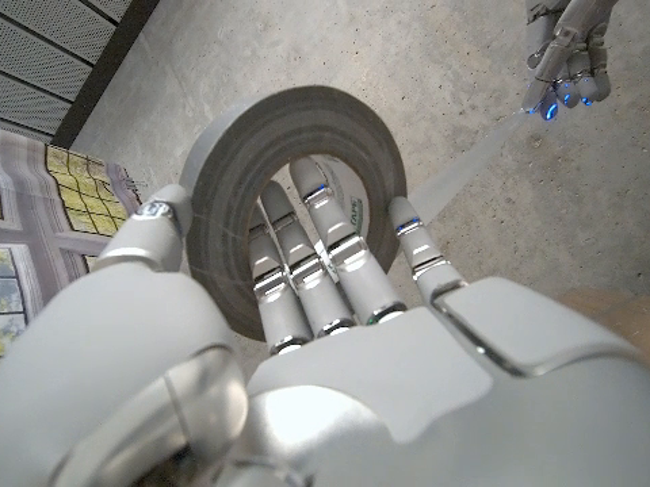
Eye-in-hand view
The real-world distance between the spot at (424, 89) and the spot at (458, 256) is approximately 0.364 meters.
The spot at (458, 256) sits 0.686 meters from the camera.
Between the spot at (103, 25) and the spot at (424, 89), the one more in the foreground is the spot at (424, 89).
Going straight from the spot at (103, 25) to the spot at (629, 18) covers 1.571 meters.
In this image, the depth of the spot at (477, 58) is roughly 0.696 meters.
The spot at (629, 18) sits 0.603 meters from the camera.
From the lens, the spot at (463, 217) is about 0.687 meters away.
